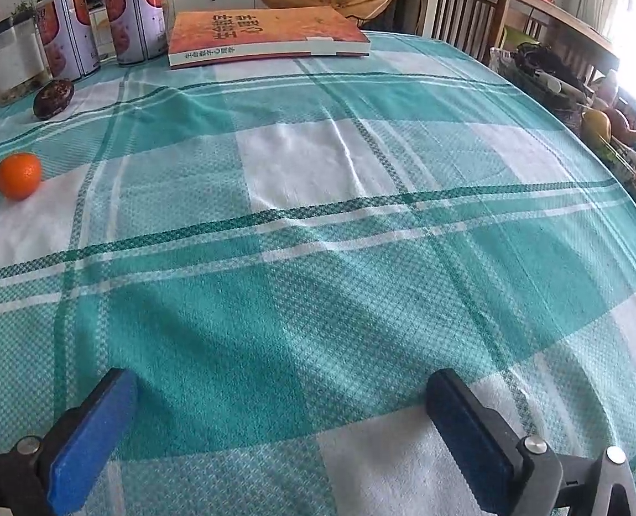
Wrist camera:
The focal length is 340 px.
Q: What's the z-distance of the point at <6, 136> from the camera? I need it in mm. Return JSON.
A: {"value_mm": 209}
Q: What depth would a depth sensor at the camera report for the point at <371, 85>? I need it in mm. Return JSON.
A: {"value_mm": 263}
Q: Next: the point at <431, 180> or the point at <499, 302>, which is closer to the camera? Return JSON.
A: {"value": "point at <499, 302>"}
